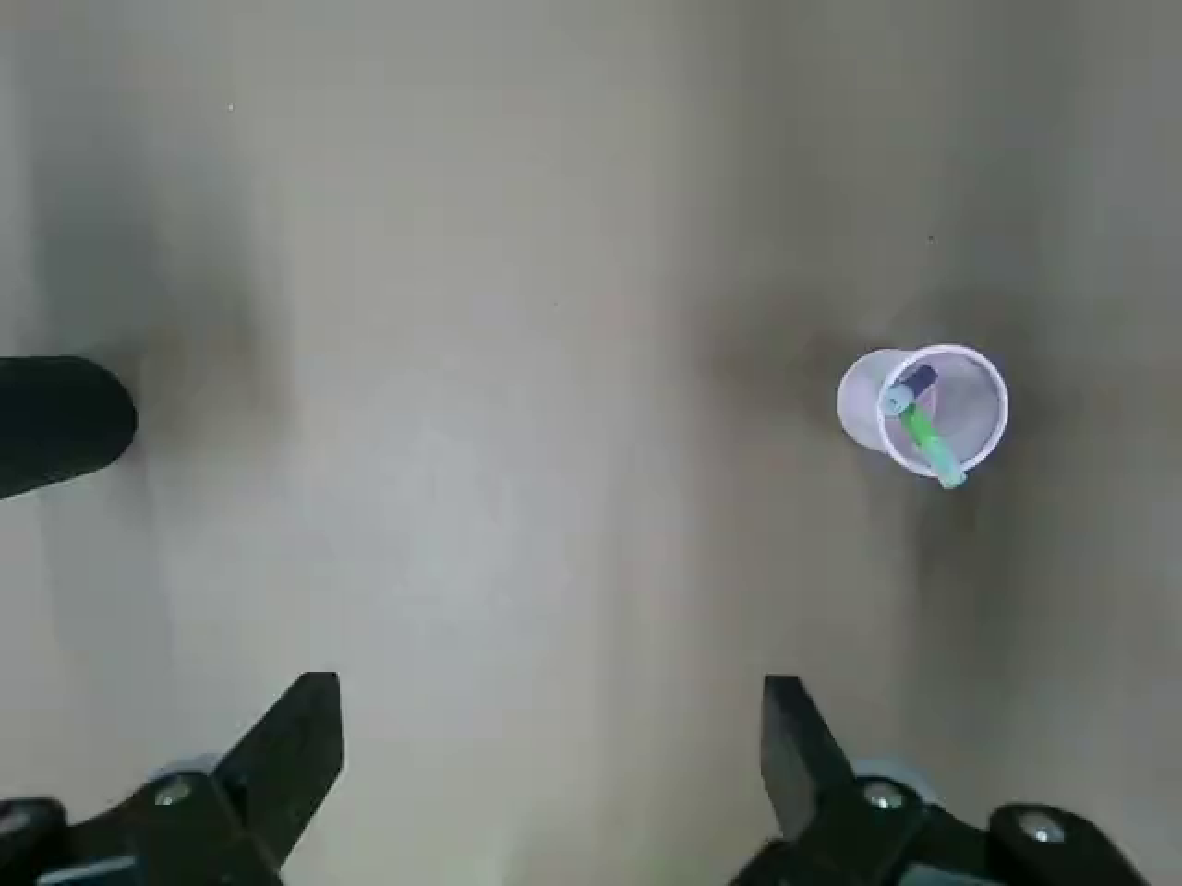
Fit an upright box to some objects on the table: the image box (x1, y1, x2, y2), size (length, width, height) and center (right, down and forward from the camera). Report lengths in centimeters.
1. white plastic cup: [837, 343, 1008, 478]; [9.7, 8.5, 8.9]; [23.9, -2.9, 53.6] cm

